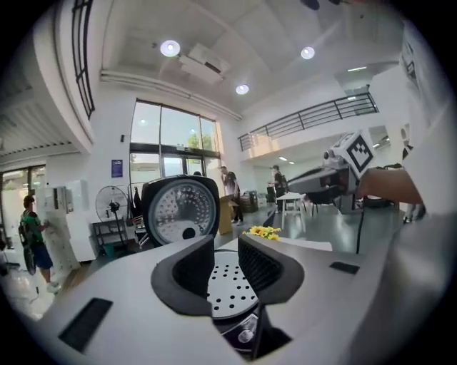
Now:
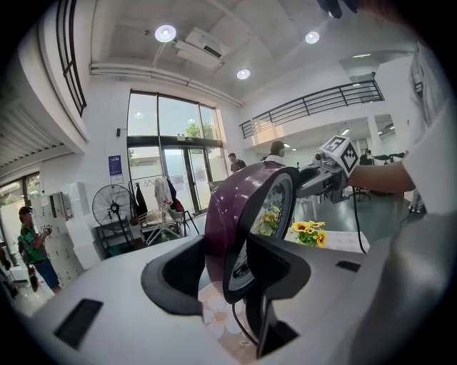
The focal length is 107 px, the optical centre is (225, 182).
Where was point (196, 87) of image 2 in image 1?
[198, 100]
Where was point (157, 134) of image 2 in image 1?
[158, 142]
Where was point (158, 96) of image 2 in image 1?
[162, 107]
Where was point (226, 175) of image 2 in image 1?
[221, 185]
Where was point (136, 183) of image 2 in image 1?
[135, 187]
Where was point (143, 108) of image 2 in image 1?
[147, 115]
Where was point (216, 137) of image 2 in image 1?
[215, 148]
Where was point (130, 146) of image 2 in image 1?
[132, 152]
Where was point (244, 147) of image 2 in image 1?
[241, 159]
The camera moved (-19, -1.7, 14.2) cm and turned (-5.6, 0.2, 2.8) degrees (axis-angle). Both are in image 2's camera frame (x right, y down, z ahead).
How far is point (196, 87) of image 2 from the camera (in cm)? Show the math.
Same point in image 1: (198, 100)
Lens distortion: too large to triangulate
Depth by eye ≈ 316.8 cm
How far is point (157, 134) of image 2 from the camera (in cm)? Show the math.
Same point in image 1: (158, 142)
Lens distortion: too large to triangulate
Depth by eye ≈ 278.0 cm
